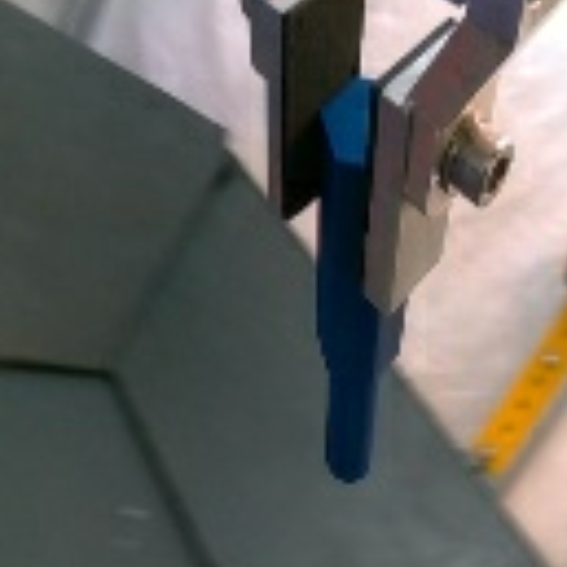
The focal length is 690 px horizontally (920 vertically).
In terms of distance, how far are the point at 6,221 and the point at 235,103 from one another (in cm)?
30.9

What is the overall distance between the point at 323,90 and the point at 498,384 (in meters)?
0.494

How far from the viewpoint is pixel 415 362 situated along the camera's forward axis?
631 mm

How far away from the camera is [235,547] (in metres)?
0.513

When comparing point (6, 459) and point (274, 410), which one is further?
point (274, 410)

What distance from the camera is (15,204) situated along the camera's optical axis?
21.01 inches

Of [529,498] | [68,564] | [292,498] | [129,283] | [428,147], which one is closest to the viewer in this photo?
[428,147]

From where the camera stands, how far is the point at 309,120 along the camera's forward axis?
145 millimetres

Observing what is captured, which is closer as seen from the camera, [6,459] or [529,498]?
[6,459]

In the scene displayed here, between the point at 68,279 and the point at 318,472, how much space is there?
23.5cm

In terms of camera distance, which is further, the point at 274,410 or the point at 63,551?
the point at 274,410

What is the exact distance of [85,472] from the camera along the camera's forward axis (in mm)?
502

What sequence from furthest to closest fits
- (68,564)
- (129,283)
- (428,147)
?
1. (129,283)
2. (68,564)
3. (428,147)

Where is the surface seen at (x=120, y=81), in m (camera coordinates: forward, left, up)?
(0.619, 0.142, 0.132)

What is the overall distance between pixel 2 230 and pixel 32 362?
0.260 feet

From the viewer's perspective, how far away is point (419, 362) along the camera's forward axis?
0.628 metres

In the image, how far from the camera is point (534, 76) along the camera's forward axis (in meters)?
0.611

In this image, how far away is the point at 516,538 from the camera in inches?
19.81

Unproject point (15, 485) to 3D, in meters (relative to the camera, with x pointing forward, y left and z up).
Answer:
(0.452, 0.177, -0.100)

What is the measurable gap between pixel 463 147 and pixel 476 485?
45.3 centimetres

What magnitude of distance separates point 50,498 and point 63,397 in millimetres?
94

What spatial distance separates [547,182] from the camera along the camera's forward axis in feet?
1.945

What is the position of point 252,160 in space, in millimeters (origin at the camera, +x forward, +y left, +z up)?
(748, 32, 97)
